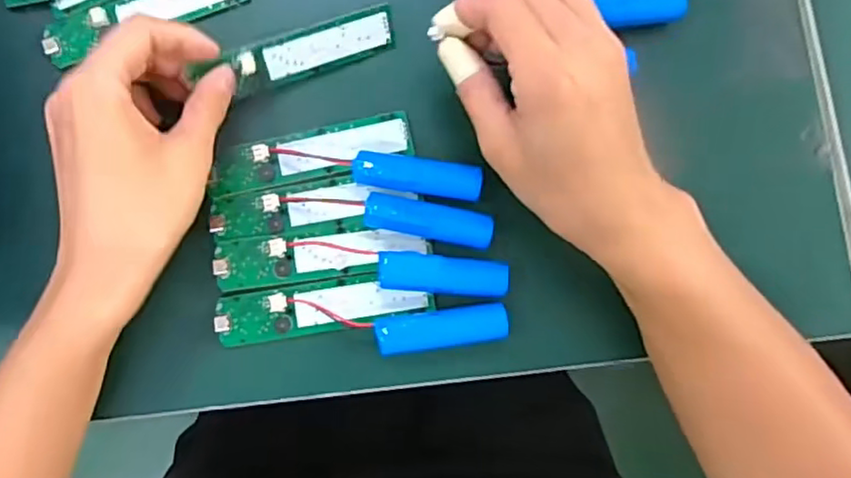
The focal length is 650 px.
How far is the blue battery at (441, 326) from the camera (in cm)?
34.0
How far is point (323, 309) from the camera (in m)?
0.34
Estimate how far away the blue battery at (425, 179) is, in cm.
34.4
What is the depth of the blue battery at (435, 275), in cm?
34.0
